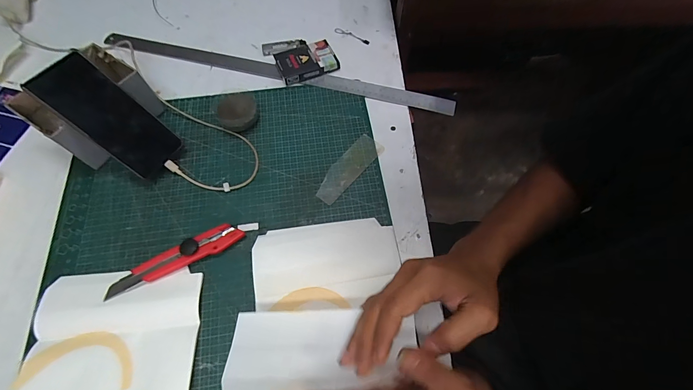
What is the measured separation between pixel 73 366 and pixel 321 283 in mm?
281

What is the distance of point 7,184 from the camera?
1.514 feet

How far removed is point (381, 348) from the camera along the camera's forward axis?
9.73 inches

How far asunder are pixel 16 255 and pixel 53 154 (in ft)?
0.50

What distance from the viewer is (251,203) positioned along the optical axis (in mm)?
441

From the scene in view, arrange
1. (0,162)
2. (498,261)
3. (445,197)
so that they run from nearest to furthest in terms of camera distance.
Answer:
(498,261) → (0,162) → (445,197)

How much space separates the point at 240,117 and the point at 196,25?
304 millimetres

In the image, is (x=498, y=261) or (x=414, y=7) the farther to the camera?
(x=414, y=7)

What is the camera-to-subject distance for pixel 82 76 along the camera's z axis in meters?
0.40

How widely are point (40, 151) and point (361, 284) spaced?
524mm

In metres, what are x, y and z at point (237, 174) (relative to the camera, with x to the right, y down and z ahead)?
(-0.159, -0.029, 0.460)

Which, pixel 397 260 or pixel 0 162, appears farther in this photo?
pixel 0 162

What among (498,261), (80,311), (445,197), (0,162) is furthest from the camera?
(445,197)

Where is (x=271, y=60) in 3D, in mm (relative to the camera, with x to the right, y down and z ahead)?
(-133, -237, 560)

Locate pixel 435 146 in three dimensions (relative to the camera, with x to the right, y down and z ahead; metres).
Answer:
(0.352, -0.190, 1.243)

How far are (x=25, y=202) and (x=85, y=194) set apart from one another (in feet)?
0.27

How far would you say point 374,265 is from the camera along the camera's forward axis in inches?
15.51

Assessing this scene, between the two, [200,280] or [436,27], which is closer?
[200,280]

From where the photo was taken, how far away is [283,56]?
1.781ft

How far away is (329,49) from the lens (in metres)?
0.54

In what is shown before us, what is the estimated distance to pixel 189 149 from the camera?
0.48 m

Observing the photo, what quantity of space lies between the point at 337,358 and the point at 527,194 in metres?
0.29

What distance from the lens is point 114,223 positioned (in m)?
0.43
